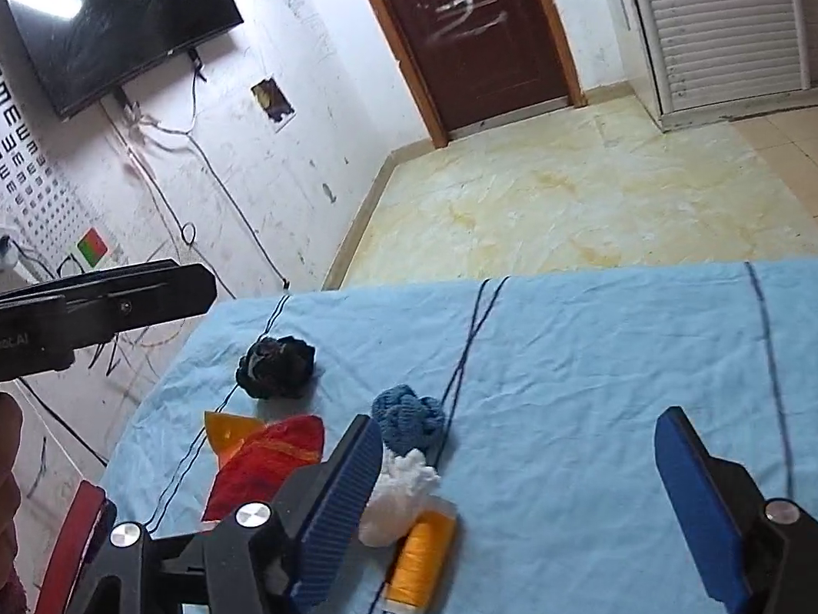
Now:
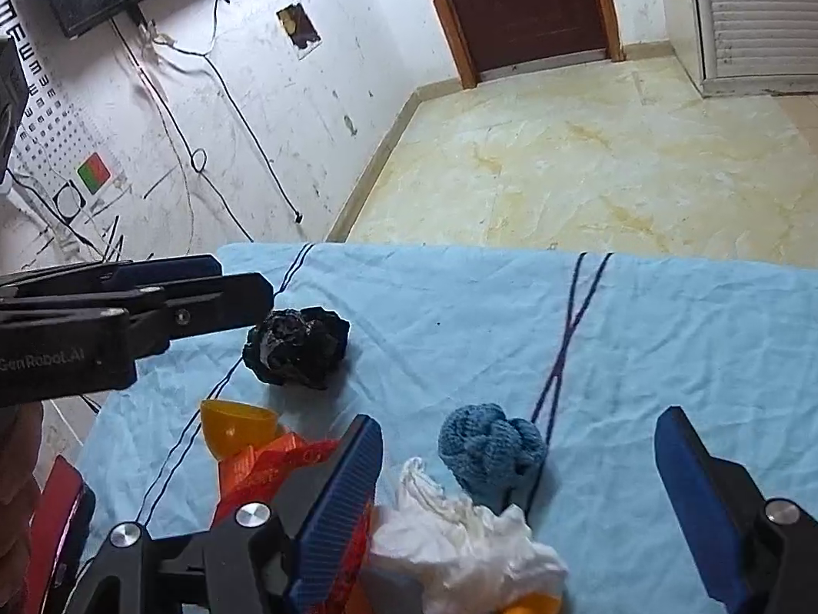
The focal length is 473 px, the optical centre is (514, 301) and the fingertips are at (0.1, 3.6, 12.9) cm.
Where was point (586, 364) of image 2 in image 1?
[482, 358]
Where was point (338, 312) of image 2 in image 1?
[307, 341]
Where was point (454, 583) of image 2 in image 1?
[373, 504]
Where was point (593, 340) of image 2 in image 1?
[489, 340]
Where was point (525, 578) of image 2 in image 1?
[421, 499]
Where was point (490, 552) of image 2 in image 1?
[397, 481]
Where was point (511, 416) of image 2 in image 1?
[423, 395]
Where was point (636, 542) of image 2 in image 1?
[513, 479]
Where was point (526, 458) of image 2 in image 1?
[431, 423]
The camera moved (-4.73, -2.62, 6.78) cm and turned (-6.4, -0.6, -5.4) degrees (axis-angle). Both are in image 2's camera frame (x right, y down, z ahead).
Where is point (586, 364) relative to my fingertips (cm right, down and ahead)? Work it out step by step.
Same point in image 1: (482, 358)
Lens distortion: small
With the camera's turn undone = (482, 358) rotated by (6.4, 0.6, 5.4) degrees = (484, 302)
Disparity in x = 484 - 586 = -102 px
Pixels from centre = 484 - 514 = -30 px
Depth = (focal length * move right - pixels from centre * move ahead) / disparity = (473 * (-4.73) - (-30) * 6.78) / (-102) = (-2237.29 - (-203.4)) / (-102) = -2033.89 / (-102) = 19.9 cm
Right of the camera = (x - centre x) * depth / focal length = (586 - 514) * 19.9 / 473 = 3.0 cm
Down from the camera = (y - centre y) * depth / focal length = (364 - 301) * 19.9 / 473 = 2.7 cm
Offset = (right, down, depth) - fingertips = (3.0, 2.7, 19.9) - (0.1, 3.6, 12.9) = (2.9, -0.9, 7.0) cm
If I closed now, would that point be between the fingertips? no
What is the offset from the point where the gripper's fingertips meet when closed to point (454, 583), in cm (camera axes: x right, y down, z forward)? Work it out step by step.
Same point in image 1: (373, 504)
Lens distortion: too large to triangulate
Estimated depth: about 12.5 cm
Right of the camera: about -1.8 cm
Down from the camera: about 8.6 cm
Offset = (right, down, depth) - fingertips = (-1.8, 8.6, 12.5) - (0.1, 3.6, 12.9) = (-1.9, 5.0, -0.4) cm
If I closed now, would that point be between the fingertips? no
